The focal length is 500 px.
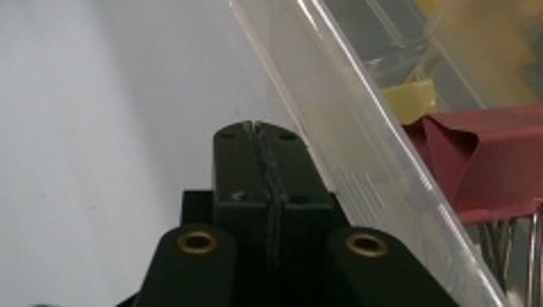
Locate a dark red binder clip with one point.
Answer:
(521, 155)

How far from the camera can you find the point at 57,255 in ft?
0.867

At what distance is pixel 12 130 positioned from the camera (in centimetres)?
28.7

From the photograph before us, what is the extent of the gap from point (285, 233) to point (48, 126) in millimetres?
251

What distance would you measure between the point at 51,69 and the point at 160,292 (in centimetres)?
28.2

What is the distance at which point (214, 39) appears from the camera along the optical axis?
1.046 ft

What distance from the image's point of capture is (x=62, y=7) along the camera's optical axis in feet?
1.052

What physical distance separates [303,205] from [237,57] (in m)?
0.244

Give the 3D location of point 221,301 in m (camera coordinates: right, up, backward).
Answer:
(-0.006, -0.019, -0.063)

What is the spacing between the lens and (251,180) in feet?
0.294

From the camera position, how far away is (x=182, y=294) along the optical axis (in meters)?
0.063

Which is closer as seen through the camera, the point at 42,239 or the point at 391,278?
the point at 391,278

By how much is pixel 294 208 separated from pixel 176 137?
0.220 meters

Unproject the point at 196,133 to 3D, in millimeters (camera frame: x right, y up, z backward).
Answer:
(-46, 12, -295)

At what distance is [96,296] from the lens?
0.258 metres

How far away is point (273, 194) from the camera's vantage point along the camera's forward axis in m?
0.086

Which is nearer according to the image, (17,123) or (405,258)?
(405,258)

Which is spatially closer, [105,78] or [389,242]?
[389,242]
